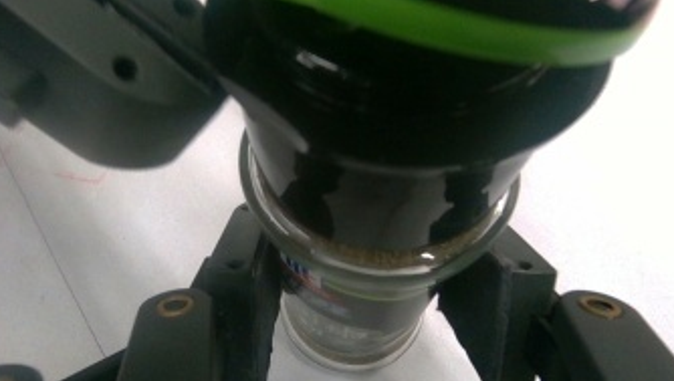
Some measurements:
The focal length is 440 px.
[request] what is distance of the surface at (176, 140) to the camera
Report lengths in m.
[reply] Close to 0.059 m.
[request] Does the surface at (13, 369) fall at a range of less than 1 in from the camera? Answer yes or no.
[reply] No
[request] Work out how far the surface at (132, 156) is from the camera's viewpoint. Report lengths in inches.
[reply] 2.3 in.
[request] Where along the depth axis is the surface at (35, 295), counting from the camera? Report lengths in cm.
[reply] 13.1 cm from the camera.
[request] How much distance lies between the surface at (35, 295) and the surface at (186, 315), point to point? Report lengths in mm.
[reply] Around 101 mm, point to point.
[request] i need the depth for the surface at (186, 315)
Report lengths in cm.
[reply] I'd say 6.2 cm.
